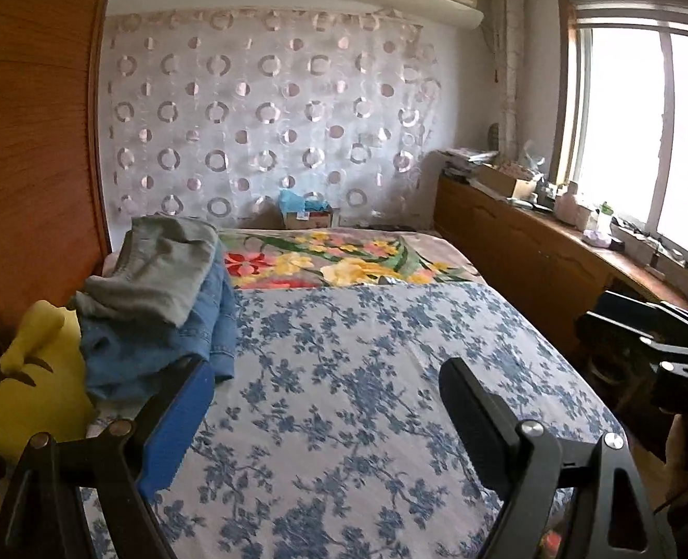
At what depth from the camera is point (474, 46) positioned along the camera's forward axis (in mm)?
1728

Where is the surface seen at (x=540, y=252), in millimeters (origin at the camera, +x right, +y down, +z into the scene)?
(985, -135, 1395)

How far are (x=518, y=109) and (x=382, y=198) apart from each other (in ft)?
3.85

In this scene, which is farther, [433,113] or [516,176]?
[433,113]

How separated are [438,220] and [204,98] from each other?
1.76 meters

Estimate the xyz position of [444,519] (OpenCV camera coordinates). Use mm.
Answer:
(92, 209, 214)

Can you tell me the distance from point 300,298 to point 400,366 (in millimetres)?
197

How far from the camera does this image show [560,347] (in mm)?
1280

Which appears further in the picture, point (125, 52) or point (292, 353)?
point (125, 52)

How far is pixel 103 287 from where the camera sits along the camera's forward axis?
0.889ft

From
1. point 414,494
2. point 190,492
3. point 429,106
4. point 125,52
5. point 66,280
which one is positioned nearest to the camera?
point 190,492

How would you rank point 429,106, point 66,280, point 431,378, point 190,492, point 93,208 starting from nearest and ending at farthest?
1. point 190,492
2. point 431,378
3. point 66,280
4. point 93,208
5. point 429,106

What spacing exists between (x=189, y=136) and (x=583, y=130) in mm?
2398

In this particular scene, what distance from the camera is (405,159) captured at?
2.02m

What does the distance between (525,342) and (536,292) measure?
1.20m

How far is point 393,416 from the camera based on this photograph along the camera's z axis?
321 millimetres

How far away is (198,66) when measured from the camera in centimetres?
144.8

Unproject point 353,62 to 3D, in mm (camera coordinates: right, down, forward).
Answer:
(75, -1339, 1662)

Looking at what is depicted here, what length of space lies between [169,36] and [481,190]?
6.978 ft

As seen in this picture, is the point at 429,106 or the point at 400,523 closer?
the point at 400,523

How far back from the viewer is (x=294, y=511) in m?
0.21

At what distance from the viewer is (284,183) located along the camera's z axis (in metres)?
1.95

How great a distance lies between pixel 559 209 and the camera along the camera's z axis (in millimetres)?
1479
